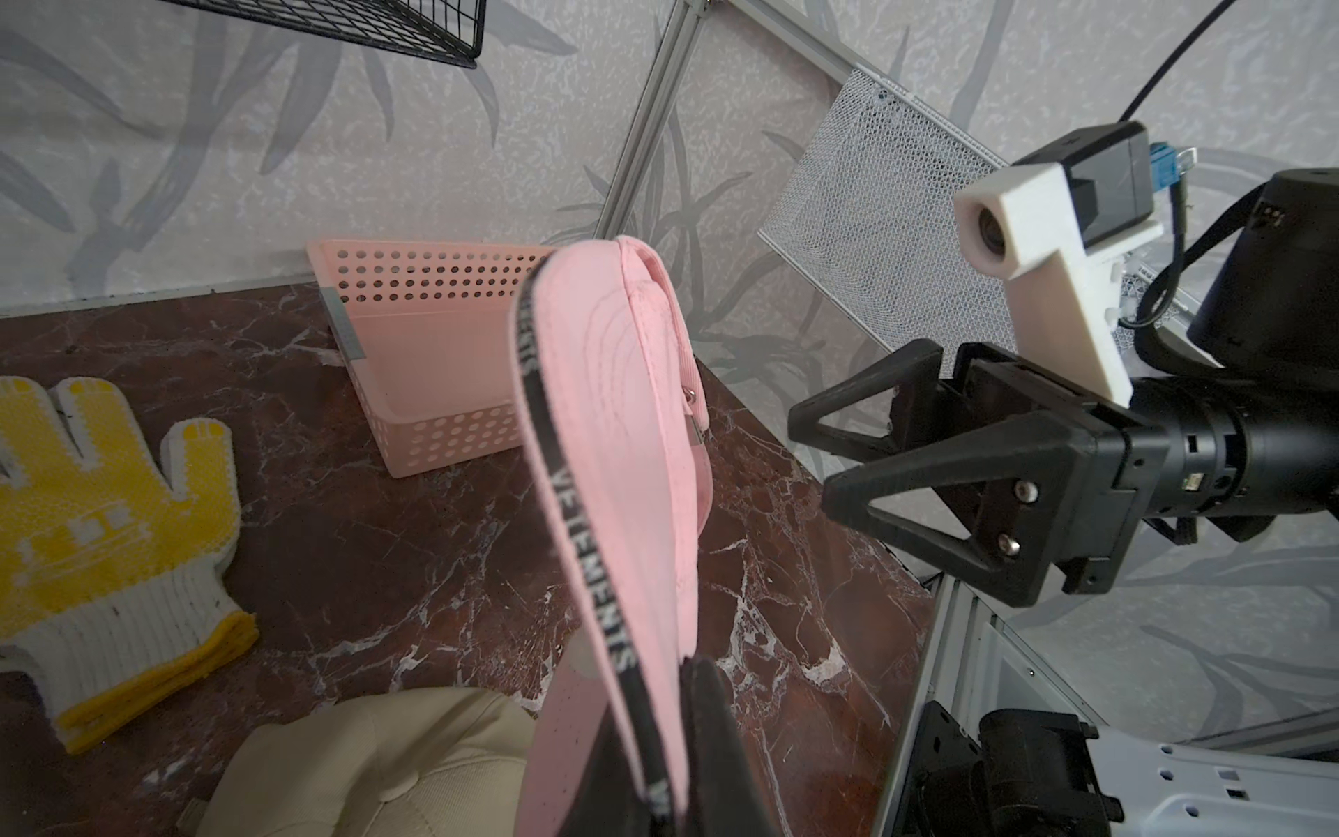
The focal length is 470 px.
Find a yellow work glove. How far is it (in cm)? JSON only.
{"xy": [123, 620], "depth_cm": 26.3}
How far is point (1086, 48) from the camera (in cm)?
44.5
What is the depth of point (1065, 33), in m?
0.450
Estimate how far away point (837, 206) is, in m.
0.587
